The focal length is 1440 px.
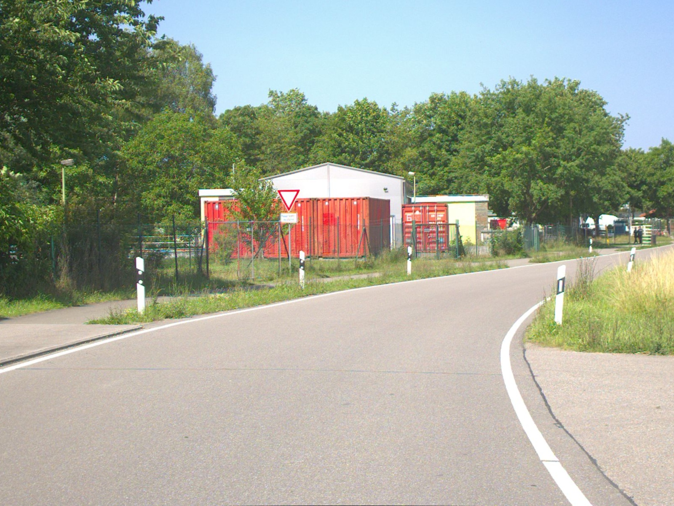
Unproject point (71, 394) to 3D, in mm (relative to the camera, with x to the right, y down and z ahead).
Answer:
(-2449, 1297, 13326)

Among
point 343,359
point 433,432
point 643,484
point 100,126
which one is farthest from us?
point 100,126

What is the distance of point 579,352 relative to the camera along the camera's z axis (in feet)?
65.9

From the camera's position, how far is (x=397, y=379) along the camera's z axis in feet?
49.6

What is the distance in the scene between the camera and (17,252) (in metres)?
29.2

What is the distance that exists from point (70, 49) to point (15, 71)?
5.23 feet

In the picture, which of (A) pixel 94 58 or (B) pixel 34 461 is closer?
(B) pixel 34 461

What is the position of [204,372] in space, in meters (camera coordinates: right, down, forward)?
(-1.43, 1.27, 15.57)

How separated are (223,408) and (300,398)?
1.03 m

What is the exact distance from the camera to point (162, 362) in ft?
54.7

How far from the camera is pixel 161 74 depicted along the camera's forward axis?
3286 centimetres

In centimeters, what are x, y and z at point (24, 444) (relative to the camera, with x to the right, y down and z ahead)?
(-222, 135, 1026)

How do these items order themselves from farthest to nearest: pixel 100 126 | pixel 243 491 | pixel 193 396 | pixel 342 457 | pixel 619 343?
1. pixel 100 126
2. pixel 619 343
3. pixel 193 396
4. pixel 342 457
5. pixel 243 491

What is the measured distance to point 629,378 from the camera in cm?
1588

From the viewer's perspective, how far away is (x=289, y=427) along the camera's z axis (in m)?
11.2

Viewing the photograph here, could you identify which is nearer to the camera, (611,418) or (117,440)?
(117,440)

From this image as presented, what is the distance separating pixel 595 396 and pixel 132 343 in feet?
25.6

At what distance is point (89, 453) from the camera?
9790mm

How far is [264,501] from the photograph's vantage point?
8.12m

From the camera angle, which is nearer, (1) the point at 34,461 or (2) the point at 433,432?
(1) the point at 34,461

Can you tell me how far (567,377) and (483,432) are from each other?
197 inches

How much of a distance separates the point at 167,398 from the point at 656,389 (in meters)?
5.03

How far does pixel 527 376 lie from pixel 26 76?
65.0 feet
